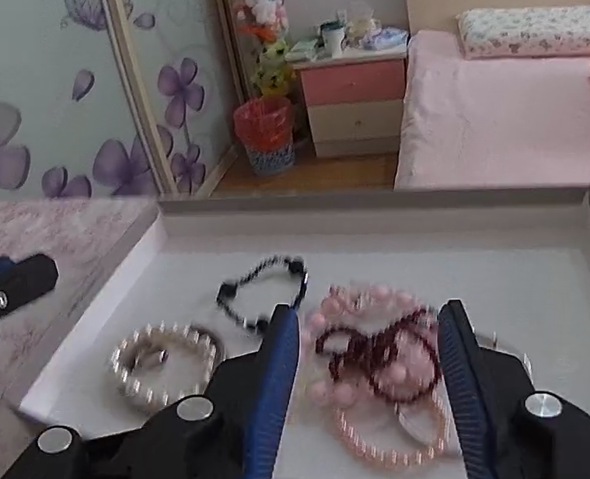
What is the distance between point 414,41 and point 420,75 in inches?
17.34

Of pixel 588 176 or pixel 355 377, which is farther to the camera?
pixel 588 176

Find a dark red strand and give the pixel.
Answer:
(378, 348)

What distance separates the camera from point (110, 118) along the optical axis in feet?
4.833

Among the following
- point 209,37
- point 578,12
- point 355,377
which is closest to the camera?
point 355,377

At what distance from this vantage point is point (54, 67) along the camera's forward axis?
1215 mm

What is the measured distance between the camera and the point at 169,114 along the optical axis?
1.774 m

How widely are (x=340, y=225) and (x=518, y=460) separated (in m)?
0.272

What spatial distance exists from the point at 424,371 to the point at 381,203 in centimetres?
13.6

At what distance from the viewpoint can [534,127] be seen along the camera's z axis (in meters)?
1.060

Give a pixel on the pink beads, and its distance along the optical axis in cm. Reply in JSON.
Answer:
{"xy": [343, 393], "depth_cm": 21.6}

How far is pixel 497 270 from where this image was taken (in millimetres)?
272

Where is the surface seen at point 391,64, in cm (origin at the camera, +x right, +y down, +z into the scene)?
(36.9, -68.8, 177.2)

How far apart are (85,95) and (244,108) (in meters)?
0.844

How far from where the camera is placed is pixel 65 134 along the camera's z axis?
50.57 inches

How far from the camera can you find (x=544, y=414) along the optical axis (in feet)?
0.228

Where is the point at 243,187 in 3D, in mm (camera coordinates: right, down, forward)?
(-223, -223, 2059)

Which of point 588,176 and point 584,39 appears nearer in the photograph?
point 588,176

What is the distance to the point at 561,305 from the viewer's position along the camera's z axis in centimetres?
23.6
